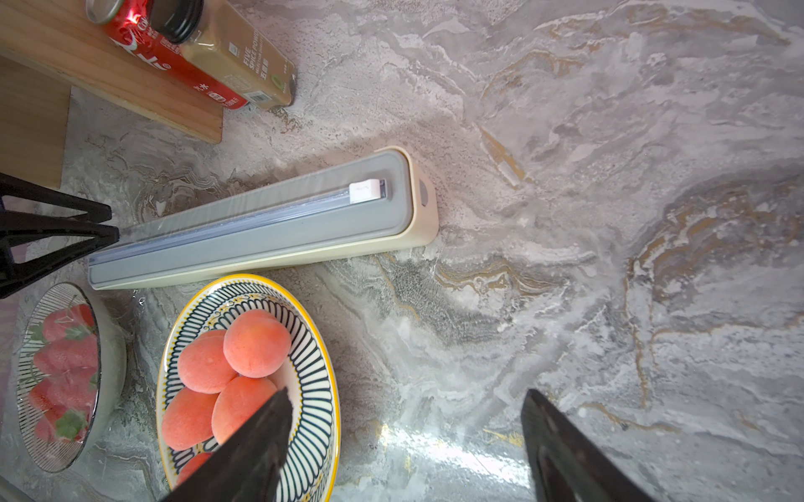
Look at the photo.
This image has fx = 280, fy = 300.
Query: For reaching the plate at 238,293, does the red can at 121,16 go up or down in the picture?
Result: Down
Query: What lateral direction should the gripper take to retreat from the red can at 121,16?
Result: Right
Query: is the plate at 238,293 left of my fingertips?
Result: Yes
